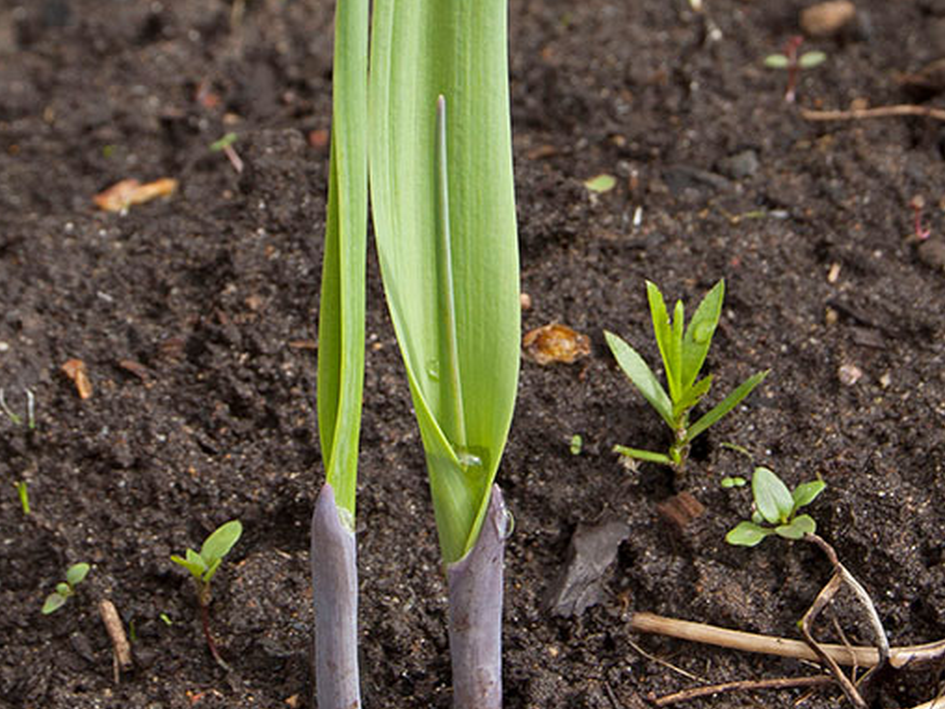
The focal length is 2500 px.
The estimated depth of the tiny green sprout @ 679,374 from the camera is 0.29 metres.
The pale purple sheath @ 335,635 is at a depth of 0.26 metres.
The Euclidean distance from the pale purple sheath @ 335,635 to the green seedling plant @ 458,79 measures 0.06 metres.
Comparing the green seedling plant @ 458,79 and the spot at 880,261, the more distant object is the spot at 880,261.
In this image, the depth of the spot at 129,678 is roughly 0.29 metres.
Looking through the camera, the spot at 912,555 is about 0.28 metres away.
